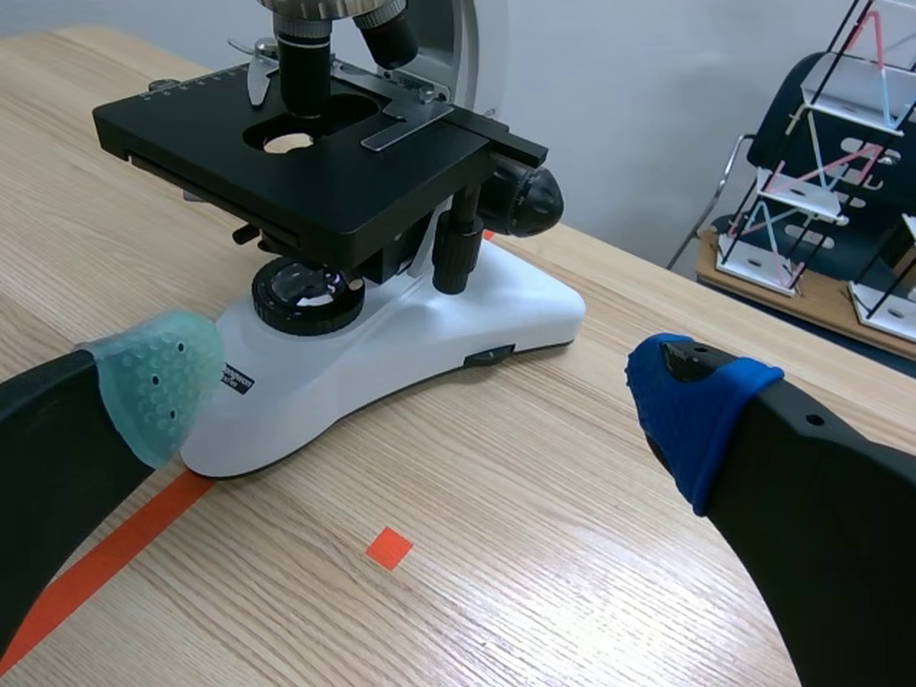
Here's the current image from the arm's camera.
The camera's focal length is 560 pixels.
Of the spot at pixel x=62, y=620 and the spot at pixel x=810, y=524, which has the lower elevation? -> The spot at pixel x=62, y=620.
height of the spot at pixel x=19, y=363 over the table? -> 0.0 centimeters.
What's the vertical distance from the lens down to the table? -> 30.3 centimeters.
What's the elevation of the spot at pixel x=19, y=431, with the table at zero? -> 23.2 centimeters.
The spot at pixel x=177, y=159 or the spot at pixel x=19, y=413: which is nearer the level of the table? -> The spot at pixel x=177, y=159.
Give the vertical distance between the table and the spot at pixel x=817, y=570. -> 23.9 centimeters.
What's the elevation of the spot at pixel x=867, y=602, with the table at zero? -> 24.4 centimeters.
